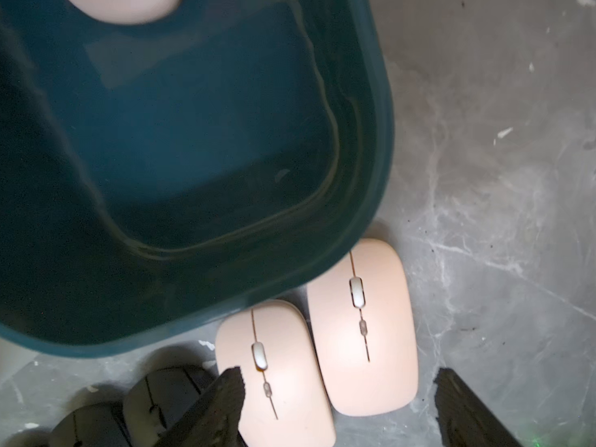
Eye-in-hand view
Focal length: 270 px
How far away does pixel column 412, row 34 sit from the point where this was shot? 13.5 centimeters
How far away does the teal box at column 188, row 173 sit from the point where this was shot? 15.6 centimeters
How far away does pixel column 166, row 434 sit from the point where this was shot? 7.0 centimeters
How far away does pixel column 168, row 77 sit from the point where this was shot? 14.7 centimeters
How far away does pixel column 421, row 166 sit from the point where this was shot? 14.8 centimeters
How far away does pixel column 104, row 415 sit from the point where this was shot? 18.5 centimeters
